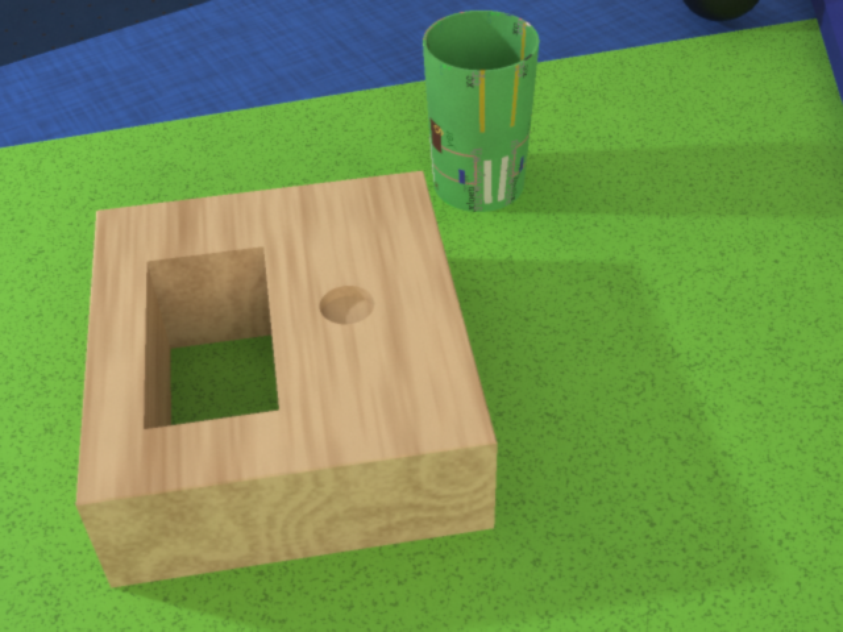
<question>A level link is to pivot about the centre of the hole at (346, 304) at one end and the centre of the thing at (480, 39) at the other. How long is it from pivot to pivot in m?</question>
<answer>0.12 metres</answer>
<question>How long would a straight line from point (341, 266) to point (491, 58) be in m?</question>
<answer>0.12 metres</answer>
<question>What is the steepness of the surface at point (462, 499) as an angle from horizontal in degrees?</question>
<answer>90 degrees</answer>
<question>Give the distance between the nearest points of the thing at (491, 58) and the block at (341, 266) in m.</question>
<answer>0.03 metres</answer>
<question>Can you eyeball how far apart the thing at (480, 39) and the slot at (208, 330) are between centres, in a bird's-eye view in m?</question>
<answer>0.15 metres</answer>
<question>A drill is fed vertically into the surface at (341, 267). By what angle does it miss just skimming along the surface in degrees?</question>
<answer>90 degrees</answer>
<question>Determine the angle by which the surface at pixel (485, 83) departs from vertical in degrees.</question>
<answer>2 degrees</answer>
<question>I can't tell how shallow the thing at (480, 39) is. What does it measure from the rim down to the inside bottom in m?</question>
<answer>0.06 metres</answer>
